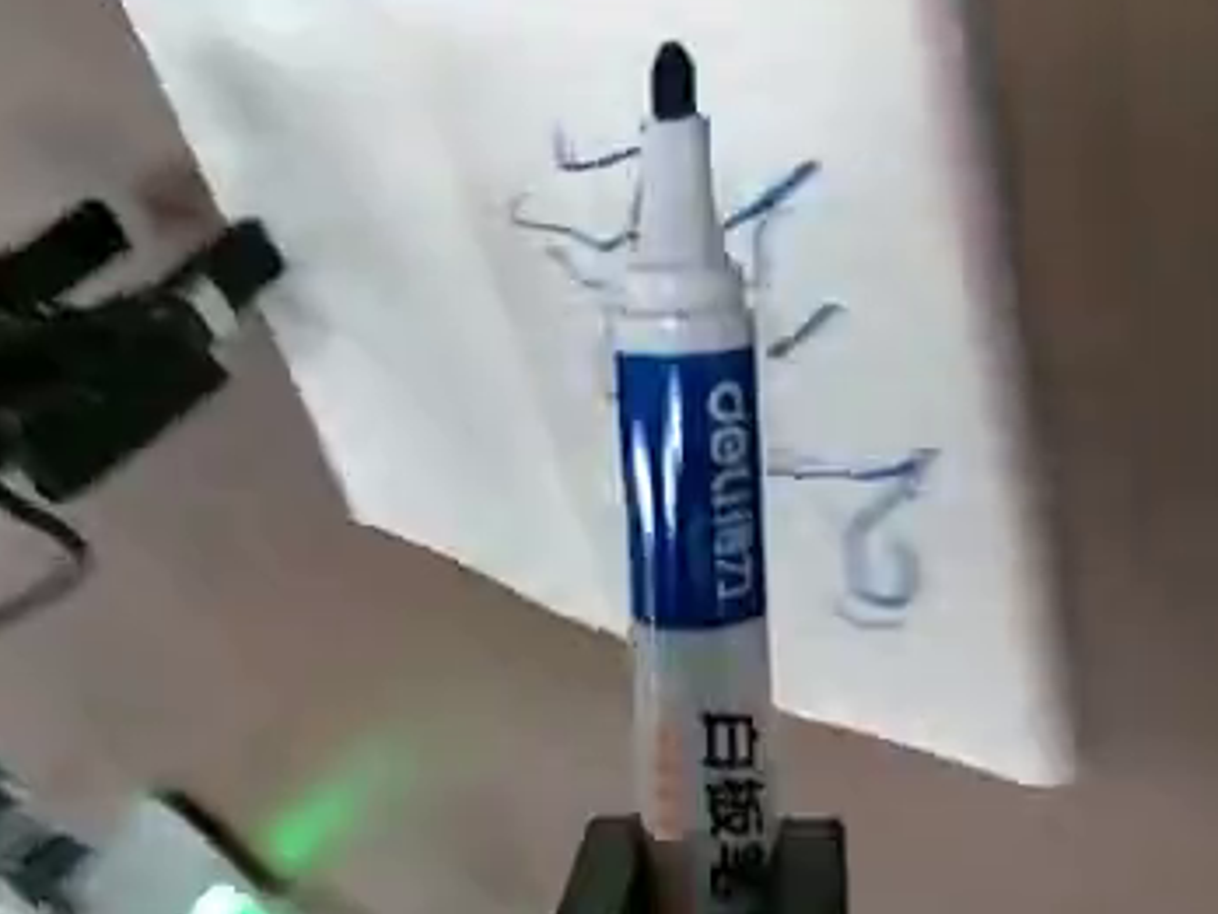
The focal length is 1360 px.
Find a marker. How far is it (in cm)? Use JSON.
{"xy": [691, 428], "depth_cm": 12.9}
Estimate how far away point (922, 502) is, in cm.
30.7
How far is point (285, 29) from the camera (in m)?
0.347
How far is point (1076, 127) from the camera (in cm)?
23.9
